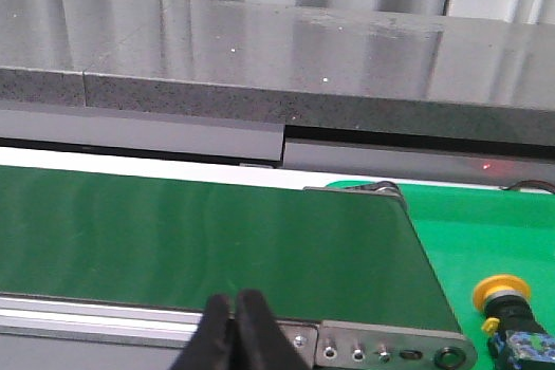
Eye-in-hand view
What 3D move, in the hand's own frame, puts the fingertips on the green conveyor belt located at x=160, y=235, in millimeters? 50 millimetres to the left, 74 millimetres down, 206 millimetres forward
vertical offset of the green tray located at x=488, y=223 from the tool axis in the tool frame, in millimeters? 132 millimetres down
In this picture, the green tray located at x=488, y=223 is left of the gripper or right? Right
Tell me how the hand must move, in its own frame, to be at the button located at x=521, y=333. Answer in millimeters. 177 millimetres to the right, 128 millimetres down, 179 millimetres forward
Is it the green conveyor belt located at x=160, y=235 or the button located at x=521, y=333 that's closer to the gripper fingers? The green conveyor belt
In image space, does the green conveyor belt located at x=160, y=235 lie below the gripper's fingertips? No
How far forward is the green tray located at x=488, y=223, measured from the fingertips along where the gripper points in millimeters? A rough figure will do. 358 millimetres
